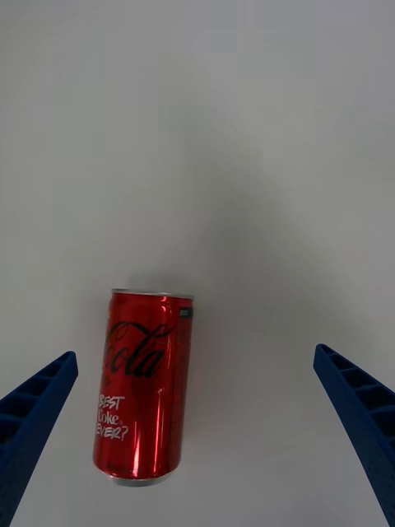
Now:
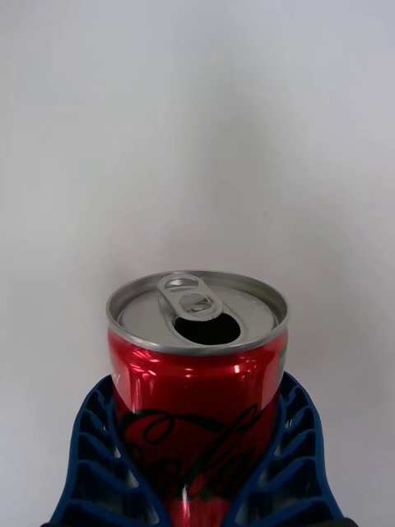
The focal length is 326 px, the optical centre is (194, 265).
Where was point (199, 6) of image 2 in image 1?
[77, 96]
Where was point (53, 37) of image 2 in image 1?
out of view
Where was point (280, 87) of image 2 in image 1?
[138, 130]
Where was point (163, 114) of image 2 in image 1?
[69, 169]
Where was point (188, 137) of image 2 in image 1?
[87, 179]
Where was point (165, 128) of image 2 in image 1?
[72, 177]
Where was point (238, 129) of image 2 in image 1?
[118, 164]
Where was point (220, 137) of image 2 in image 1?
[108, 173]
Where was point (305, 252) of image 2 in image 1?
[180, 229]
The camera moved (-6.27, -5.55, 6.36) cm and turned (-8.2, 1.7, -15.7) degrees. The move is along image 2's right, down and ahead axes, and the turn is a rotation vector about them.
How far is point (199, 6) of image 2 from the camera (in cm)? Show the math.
Same point in image 1: (77, 96)
Lens distortion: too large to triangulate
Depth ≈ 18.4 cm
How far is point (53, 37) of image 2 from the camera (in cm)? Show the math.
Same point in image 1: out of view, so can't triangulate
Depth ≈ 19.6 cm
